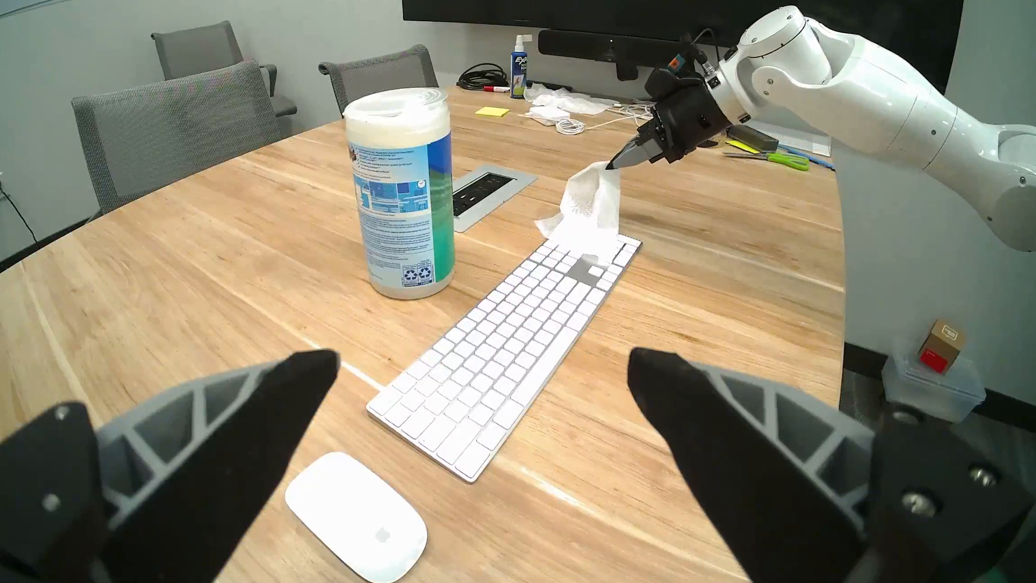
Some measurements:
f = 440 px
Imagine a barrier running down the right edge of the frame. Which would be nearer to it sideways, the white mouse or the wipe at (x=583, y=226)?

the wipe

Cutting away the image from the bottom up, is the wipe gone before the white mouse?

no

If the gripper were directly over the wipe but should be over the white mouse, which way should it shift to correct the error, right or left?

left

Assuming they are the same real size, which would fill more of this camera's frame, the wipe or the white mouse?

the white mouse

